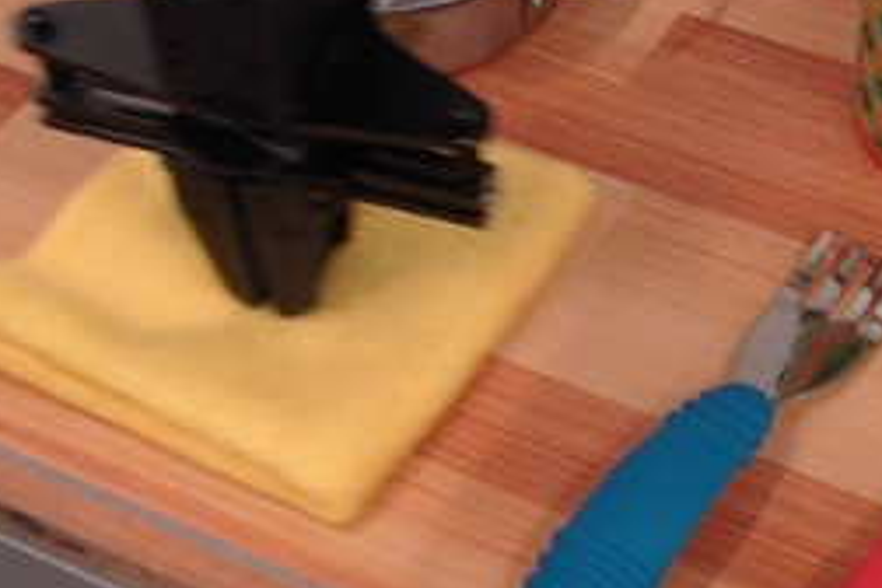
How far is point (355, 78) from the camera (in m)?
0.430
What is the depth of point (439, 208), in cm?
44.0
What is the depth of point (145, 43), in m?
0.438
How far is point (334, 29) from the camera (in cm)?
43.7
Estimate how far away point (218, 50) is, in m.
0.413
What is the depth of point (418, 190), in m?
0.438
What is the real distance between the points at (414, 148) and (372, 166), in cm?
1.0
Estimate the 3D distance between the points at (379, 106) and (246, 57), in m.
0.029
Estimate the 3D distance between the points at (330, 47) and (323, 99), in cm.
1.5
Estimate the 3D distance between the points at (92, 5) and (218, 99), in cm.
4.2
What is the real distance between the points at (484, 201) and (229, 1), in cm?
7.1
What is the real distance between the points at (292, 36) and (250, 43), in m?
0.010
